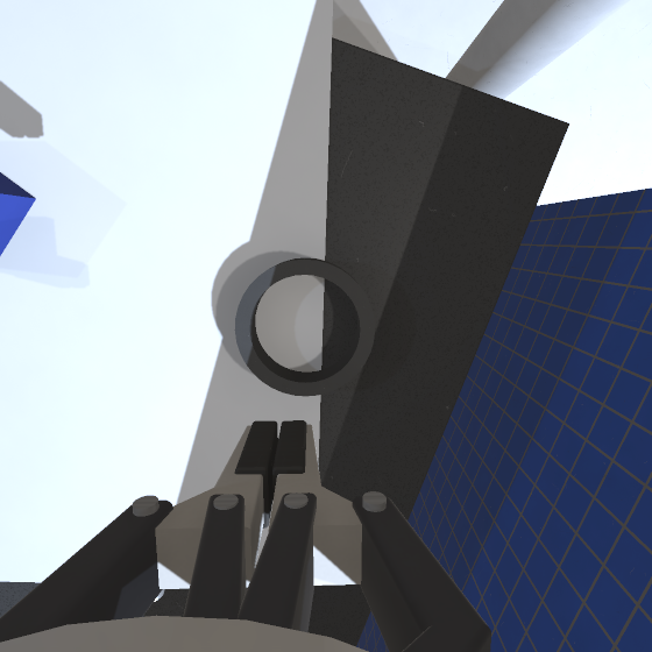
Q1. Could you tell me how far to the left or right the spot at pixel (596, 503) is from the fingers?
A. right 9.3 inches B. left 9.3 inches
A1. A

Q2. How far up or down in the gripper frame must the TCP shift to be aligned with the spot at pixel (596, 503)?
A. down 5.5 inches B. up 5.5 inches
A2. A

Q3. Need the left-right offset of the spot at pixel (373, 274) wrt the fingertips.
A. right 2.1 inches B. left 2.1 inches
A3. A

Q4. Test item: indicate whether the spot at pixel (77, 73) is located left or right of the gripper.
A. left B. right
A4. A

